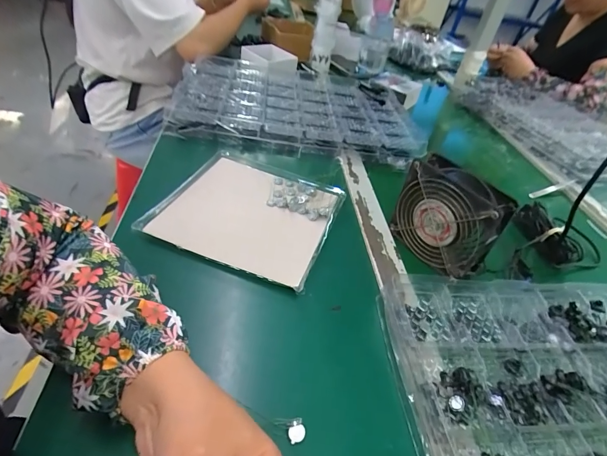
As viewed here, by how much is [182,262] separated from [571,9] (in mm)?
1628

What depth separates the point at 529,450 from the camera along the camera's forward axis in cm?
27.4

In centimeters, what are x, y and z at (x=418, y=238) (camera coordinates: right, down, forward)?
(15.2, 1.3, 45.5)

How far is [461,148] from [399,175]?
1.947 feet

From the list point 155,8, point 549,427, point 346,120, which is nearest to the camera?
point 549,427

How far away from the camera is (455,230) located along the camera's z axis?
405mm

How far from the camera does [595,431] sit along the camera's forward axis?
296 millimetres

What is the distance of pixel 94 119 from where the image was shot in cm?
103.2

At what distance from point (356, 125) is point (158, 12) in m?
0.567

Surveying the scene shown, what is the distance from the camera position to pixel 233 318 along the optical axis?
38.5 cm

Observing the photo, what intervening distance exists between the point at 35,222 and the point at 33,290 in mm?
51

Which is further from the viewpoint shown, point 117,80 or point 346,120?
point 117,80

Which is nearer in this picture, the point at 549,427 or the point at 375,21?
the point at 549,427

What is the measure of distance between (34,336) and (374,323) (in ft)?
0.964

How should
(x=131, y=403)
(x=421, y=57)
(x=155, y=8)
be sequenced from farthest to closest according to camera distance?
1. (x=421, y=57)
2. (x=155, y=8)
3. (x=131, y=403)

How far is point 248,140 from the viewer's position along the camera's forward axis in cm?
58.4

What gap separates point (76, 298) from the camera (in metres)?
0.248

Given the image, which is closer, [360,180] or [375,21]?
[360,180]

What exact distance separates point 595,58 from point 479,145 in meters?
0.644

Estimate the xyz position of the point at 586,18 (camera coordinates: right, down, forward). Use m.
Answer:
(1.041, -0.769, 1.272)

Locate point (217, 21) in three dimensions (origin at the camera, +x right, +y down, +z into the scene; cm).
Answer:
(-23.4, -55.7, 93.4)

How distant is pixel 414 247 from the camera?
0.468 metres

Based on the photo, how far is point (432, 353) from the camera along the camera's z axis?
0.325m
